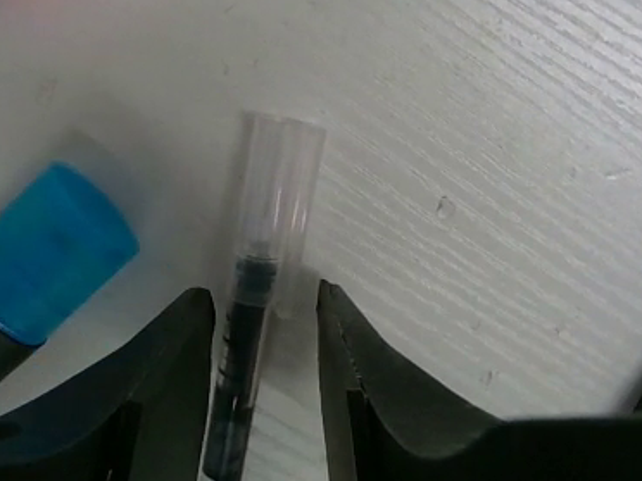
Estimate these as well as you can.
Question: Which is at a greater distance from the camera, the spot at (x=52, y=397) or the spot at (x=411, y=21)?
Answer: the spot at (x=411, y=21)

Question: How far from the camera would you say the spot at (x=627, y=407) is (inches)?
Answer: about 6.2 in

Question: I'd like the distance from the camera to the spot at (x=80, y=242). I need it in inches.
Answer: about 5.3 in

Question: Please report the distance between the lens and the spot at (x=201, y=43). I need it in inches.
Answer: about 5.5 in

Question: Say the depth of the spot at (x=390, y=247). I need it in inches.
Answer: about 5.9 in

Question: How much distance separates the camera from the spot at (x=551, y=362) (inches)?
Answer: about 6.1 in

